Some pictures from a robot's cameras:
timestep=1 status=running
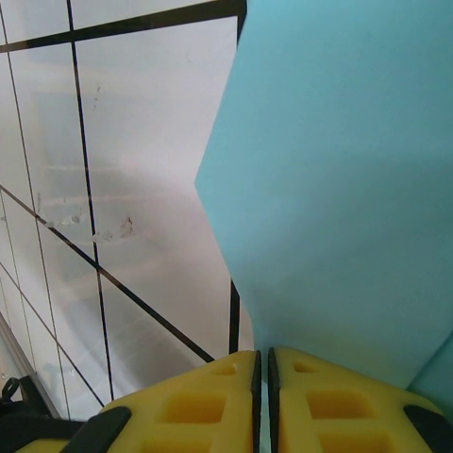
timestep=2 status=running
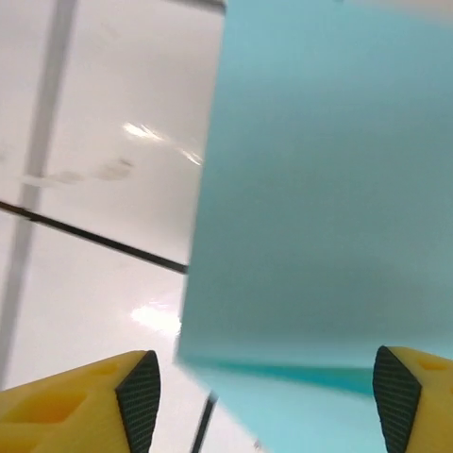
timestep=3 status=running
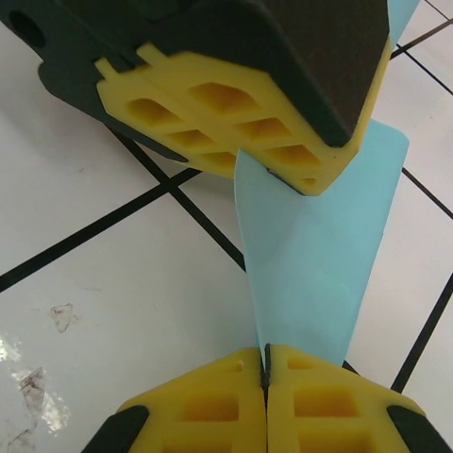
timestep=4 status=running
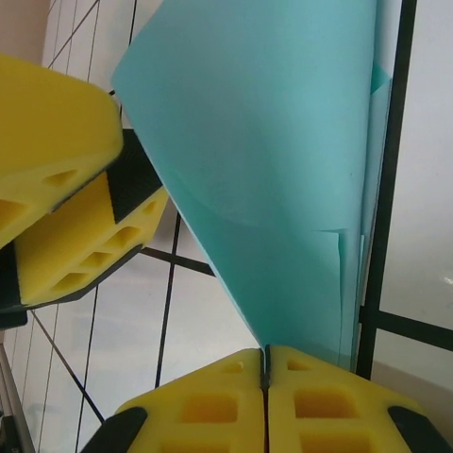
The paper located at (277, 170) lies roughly 2.1 inches from the fingertips.
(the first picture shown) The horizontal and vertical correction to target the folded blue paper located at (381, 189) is 0.8 inches right and 2.0 inches up.
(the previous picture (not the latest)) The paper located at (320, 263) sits 1.8 inches from the gripper's fingertips.
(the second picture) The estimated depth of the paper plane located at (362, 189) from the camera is 5.4 inches.
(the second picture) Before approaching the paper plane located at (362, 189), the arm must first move 1.4 inches right and 1.0 inches up.
